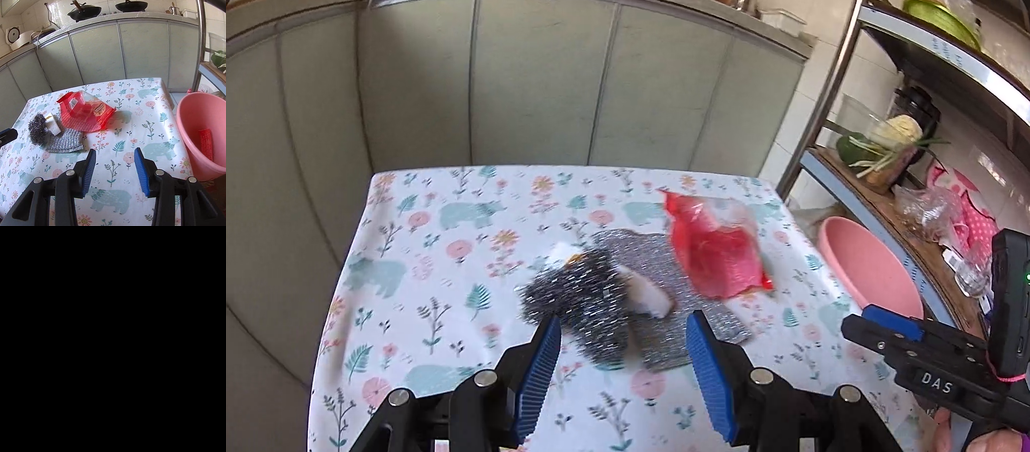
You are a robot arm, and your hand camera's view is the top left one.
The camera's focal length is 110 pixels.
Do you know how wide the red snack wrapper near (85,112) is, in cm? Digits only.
7.8
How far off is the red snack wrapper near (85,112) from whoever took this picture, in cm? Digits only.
25.1
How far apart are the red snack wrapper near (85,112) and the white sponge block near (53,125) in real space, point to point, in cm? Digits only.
7.8
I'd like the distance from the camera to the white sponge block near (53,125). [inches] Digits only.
8.8
